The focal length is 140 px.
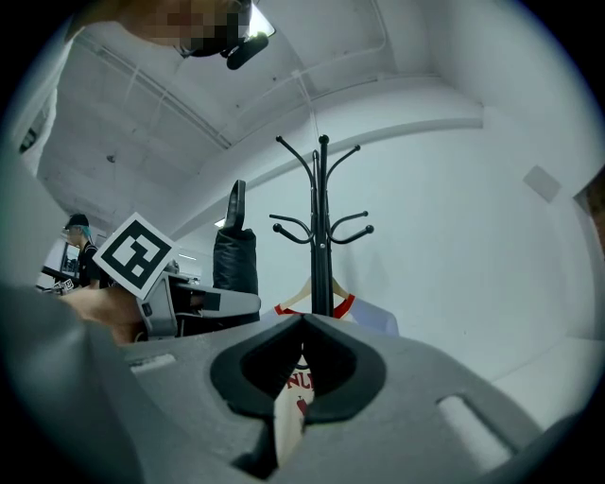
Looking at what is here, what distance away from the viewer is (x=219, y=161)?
218.8cm

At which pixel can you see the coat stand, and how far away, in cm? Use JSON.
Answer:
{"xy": [323, 227], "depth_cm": 38.4}

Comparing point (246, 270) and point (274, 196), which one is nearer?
point (246, 270)

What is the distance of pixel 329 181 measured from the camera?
2.881 feet

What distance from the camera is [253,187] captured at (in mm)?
1323

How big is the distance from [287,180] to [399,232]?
34.95 inches

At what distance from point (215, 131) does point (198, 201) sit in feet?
4.178

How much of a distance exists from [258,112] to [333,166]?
2218 millimetres

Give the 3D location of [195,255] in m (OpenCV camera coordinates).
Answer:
(-3.397, 0.466, 3.864)

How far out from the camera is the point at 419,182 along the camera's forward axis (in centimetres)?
59.2

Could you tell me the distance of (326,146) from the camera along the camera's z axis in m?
0.269

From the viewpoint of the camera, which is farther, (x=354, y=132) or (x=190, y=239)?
(x=190, y=239)

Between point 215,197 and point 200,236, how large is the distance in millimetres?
2756

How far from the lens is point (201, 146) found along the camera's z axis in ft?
7.370

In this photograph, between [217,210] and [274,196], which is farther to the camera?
[217,210]

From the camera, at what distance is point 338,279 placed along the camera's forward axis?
2.101 ft

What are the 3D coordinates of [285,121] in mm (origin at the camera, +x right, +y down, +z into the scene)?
(-230, -1524, 1500)

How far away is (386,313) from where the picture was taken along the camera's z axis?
0.370 m
